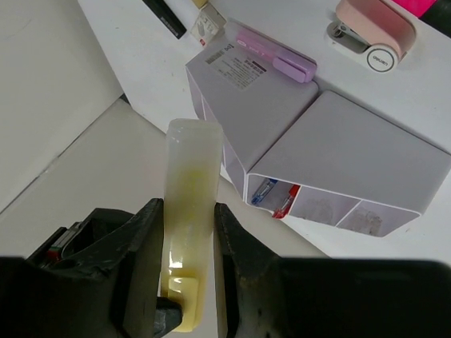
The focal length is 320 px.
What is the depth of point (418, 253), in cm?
45.3
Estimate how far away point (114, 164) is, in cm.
89.9
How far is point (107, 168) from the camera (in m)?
0.895
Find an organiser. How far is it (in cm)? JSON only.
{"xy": [367, 176], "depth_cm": 28.9}
